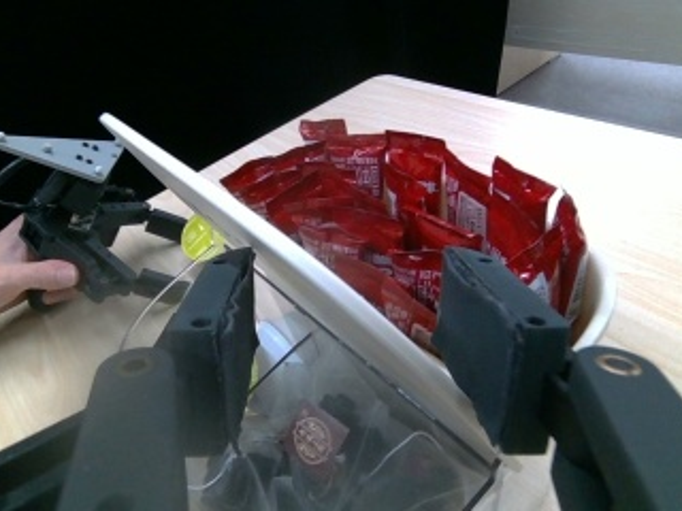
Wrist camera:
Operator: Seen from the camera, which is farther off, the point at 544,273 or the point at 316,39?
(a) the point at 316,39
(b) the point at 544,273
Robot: (a) the point at 316,39
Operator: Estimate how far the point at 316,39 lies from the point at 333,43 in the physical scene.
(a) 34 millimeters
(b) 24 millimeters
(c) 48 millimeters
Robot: (c) 48 millimeters
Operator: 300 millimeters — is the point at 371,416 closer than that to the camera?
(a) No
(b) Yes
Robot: (b) Yes
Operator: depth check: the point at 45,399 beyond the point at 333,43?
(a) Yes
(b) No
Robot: (b) No
